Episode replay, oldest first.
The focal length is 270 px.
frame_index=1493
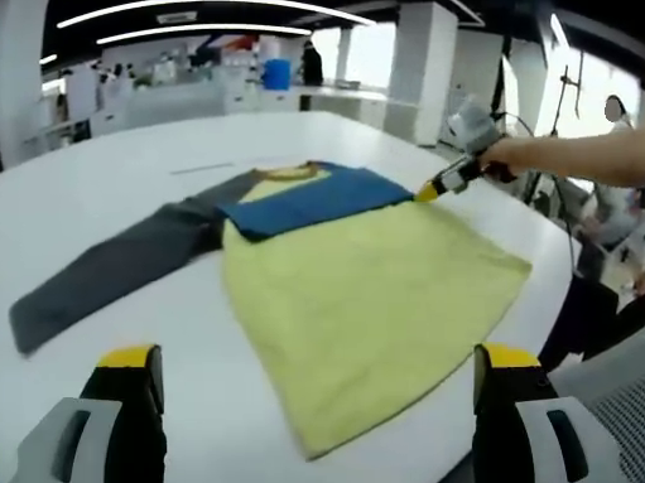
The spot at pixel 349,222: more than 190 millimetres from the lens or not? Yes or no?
yes

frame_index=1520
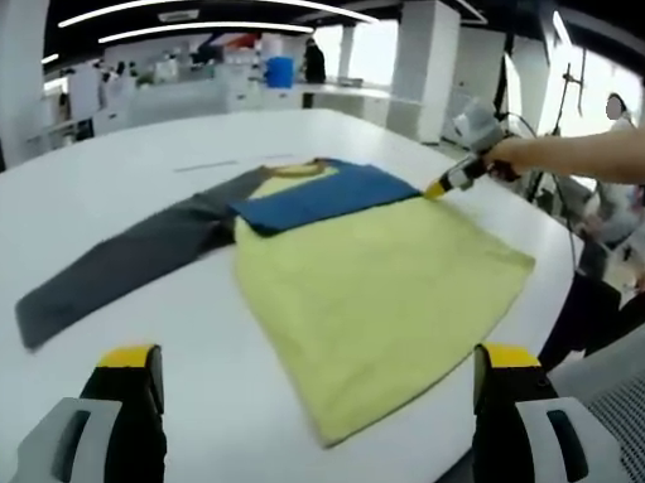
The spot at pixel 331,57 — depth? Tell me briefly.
Approximately 5065 millimetres.

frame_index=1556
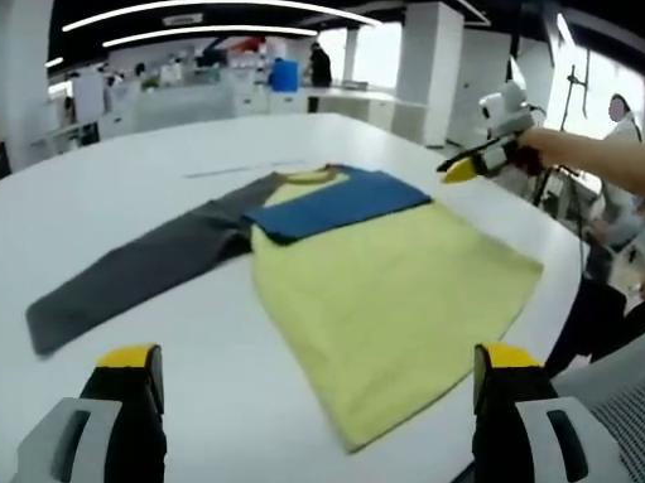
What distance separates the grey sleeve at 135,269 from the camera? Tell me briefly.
255 millimetres, roughly.

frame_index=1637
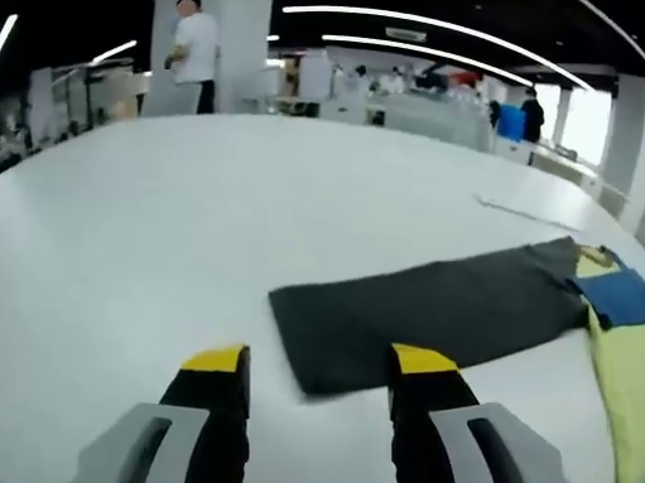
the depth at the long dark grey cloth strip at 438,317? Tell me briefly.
191 millimetres from the camera.

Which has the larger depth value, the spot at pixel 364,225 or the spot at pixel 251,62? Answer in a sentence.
The more distant is the spot at pixel 251,62.

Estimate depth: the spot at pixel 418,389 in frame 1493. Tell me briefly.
Looks like 175 millimetres.

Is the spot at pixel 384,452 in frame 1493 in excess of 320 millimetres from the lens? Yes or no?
no

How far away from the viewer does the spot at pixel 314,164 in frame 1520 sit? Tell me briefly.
Somewhere near 504 millimetres.

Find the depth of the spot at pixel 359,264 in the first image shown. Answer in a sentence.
That's 297 millimetres.

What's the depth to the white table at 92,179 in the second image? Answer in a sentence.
Its depth is about 418 millimetres.

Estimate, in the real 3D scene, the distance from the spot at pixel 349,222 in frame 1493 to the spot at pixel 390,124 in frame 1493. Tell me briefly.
Roughly 4229 millimetres in a straight line.

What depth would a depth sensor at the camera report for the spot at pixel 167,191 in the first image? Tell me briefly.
Approximately 397 millimetres.

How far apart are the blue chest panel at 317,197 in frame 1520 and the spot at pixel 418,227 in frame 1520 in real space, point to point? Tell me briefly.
Roughly 153 millimetres in a straight line.

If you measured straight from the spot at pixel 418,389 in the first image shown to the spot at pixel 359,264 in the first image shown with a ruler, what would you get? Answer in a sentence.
I get 155 millimetres.

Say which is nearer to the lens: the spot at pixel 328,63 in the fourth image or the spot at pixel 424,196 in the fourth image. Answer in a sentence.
The spot at pixel 424,196 in the fourth image is nearer.

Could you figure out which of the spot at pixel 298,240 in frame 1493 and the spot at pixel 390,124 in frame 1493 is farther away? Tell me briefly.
The spot at pixel 390,124 in frame 1493.

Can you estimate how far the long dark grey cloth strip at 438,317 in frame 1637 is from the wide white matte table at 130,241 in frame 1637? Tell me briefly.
Just about 335 millimetres.

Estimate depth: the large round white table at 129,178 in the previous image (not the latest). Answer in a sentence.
The camera is 461 millimetres from the large round white table at 129,178 in the previous image (not the latest).

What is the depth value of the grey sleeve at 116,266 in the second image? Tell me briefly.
Approximately 244 millimetres.

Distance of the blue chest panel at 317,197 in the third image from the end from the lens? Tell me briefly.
384 millimetres or so.

